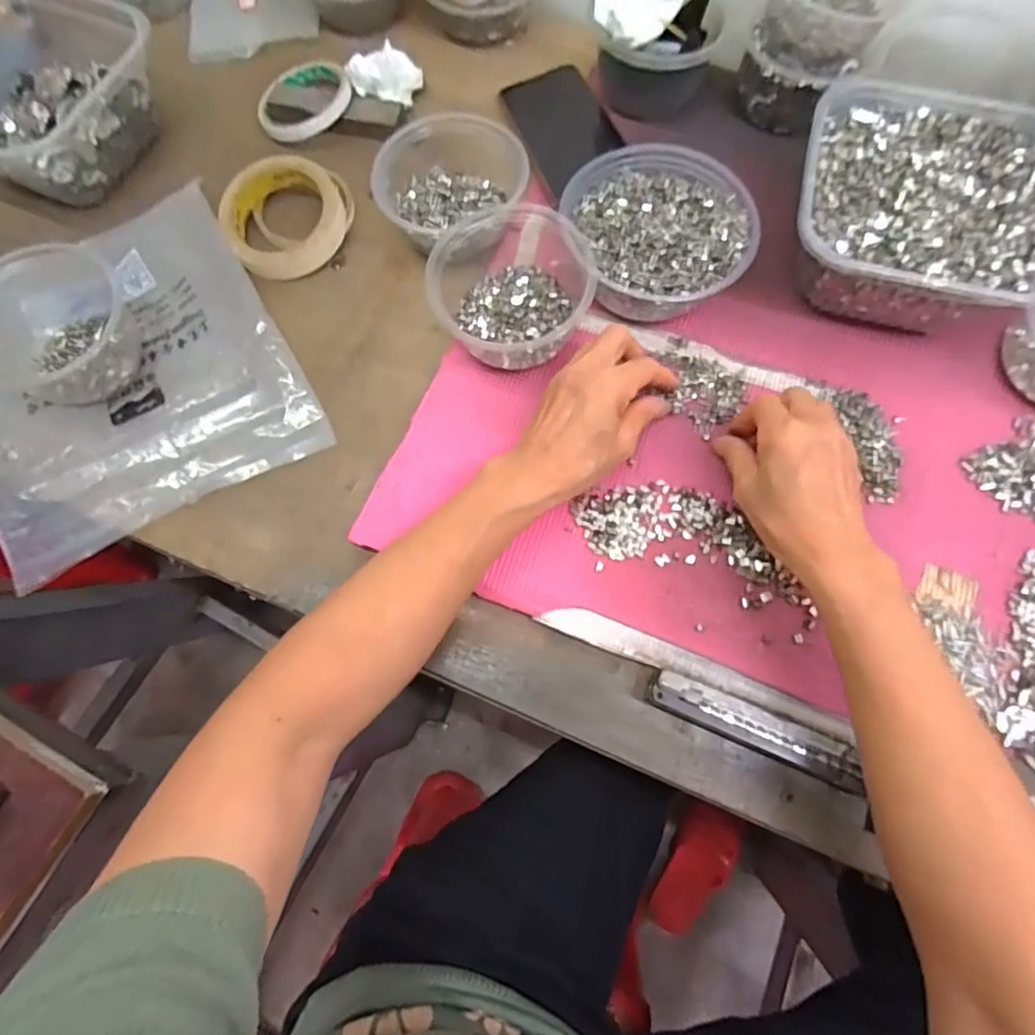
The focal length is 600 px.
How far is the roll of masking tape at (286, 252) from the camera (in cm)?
49.5
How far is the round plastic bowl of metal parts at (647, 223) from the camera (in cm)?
45.2
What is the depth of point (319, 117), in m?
0.527
